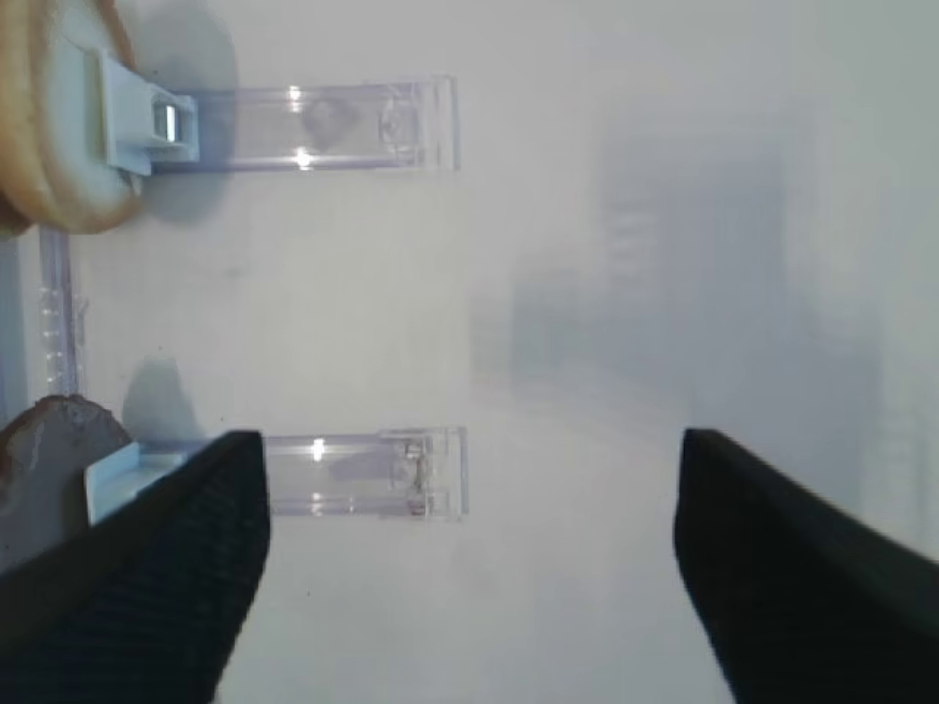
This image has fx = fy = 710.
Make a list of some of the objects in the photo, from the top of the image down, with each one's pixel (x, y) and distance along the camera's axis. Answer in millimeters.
1. white plastic clip: [144, 123], 264 mm
2. clear plastic rail: [408, 125], 300 mm
3. toy bread slice: [55, 172], 229 mm
4. brown toy patty: [46, 453], 247 mm
5. clear plastic rail: [414, 472], 314 mm
6. white plastic clip: [116, 480], 279 mm

